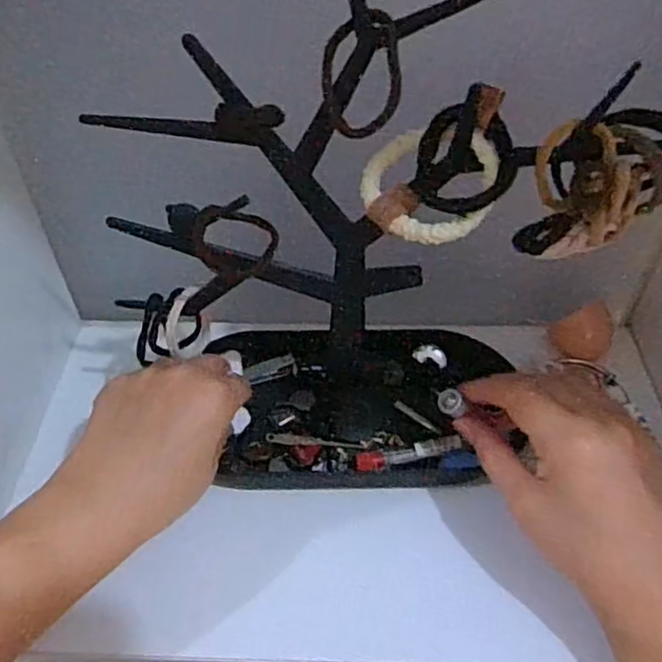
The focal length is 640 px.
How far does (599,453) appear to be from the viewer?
0.29 m

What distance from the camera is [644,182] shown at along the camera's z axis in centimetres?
28.9

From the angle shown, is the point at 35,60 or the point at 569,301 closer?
the point at 35,60

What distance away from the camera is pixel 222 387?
13.03 inches

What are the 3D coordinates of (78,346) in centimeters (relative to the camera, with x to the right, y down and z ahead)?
(-18.7, 1.1, 47.1)

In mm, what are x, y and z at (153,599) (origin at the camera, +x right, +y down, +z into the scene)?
(-92, 140, 329)

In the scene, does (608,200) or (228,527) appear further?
(228,527)

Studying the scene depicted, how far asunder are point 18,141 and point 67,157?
0.119ft

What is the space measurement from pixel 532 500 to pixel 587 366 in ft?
0.53

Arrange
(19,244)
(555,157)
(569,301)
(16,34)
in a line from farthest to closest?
(569,301) > (19,244) > (16,34) > (555,157)

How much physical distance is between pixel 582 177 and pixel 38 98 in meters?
0.31

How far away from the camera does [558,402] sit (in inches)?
12.23

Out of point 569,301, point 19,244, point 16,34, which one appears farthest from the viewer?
point 569,301

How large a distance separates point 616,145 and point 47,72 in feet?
1.01

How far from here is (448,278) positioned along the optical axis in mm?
478

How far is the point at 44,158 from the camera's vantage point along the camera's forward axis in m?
0.41

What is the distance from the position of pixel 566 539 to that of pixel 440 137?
0.19 m

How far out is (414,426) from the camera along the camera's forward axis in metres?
0.41

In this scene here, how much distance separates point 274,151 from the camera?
0.28m

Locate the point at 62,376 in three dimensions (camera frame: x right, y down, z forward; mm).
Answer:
(-189, 32, 447)

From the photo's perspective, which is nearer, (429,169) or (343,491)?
(429,169)

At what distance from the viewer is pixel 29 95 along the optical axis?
1.227 feet
